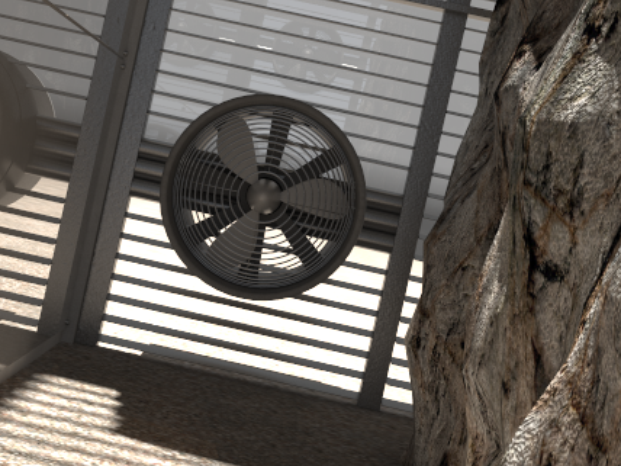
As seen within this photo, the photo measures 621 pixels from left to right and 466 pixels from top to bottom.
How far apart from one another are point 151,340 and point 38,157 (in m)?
3.56

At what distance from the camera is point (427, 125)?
11314mm

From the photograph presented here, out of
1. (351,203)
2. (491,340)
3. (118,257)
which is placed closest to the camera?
(491,340)

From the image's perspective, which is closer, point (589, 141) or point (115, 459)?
point (589, 141)

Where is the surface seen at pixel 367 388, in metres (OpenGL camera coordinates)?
(0.50, -1.36, -11.40)

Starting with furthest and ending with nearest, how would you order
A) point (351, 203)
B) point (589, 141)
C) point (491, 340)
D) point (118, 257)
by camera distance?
point (118, 257)
point (351, 203)
point (491, 340)
point (589, 141)

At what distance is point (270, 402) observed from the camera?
10.6 metres

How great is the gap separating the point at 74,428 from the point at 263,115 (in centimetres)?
333

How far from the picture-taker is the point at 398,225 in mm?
11349

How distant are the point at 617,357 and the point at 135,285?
7488mm

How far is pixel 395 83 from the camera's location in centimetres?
1143

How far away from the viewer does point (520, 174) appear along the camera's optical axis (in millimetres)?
5961

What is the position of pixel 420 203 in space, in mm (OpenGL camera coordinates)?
(952, 256, -11340)

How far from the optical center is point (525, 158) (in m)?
5.89

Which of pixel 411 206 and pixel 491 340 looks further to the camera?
pixel 411 206

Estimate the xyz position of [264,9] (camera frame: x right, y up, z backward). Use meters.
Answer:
(-0.41, 1.99, -11.38)

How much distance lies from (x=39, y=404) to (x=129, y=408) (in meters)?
0.76

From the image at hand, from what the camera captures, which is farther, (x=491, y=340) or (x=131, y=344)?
(x=131, y=344)

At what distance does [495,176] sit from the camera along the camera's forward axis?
818cm

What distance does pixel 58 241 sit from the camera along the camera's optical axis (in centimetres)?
977

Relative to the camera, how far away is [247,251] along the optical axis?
34.5ft

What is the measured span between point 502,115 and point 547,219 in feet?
7.20

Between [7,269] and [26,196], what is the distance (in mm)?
481
